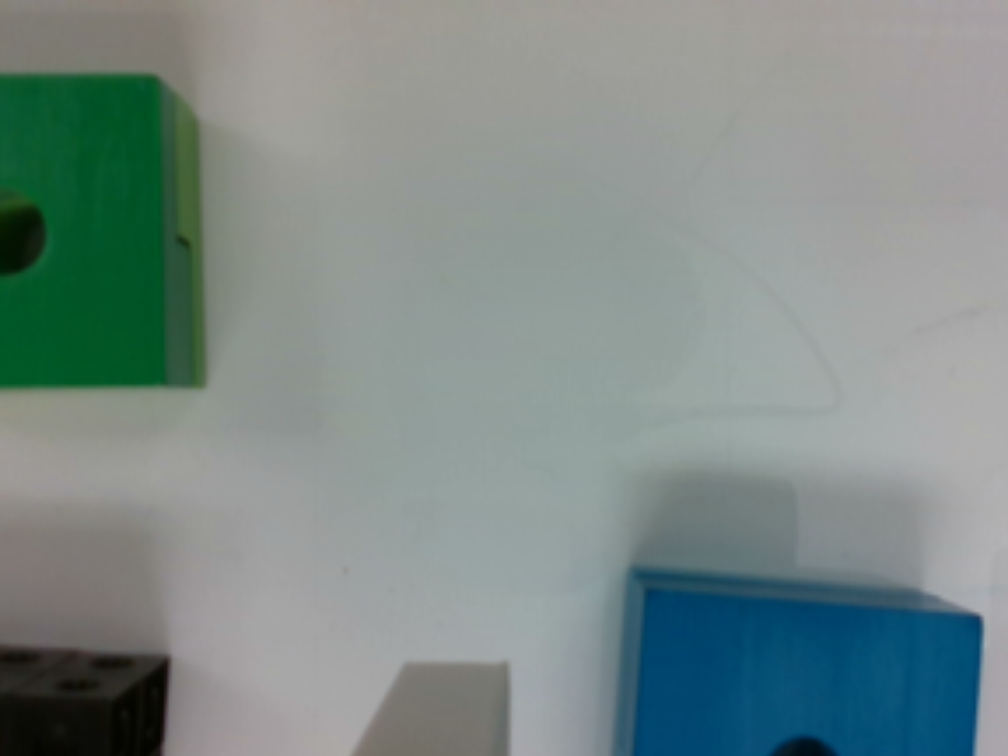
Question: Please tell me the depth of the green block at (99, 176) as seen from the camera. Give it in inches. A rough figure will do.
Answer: Maybe 8 inches.

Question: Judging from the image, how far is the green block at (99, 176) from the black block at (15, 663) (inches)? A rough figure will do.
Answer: I'd say 4 inches.

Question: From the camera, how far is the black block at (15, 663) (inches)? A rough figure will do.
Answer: I'd say 9 inches.

